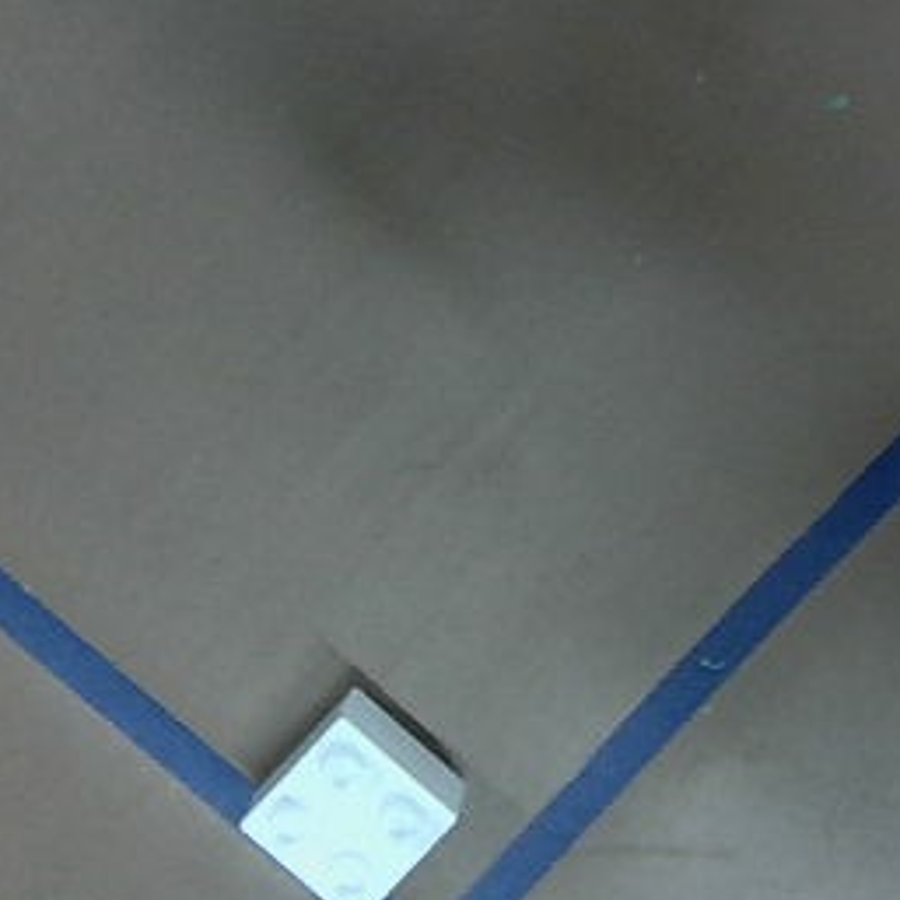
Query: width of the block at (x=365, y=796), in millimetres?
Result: 39 mm.
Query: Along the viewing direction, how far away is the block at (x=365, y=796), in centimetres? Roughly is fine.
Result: 34 cm.
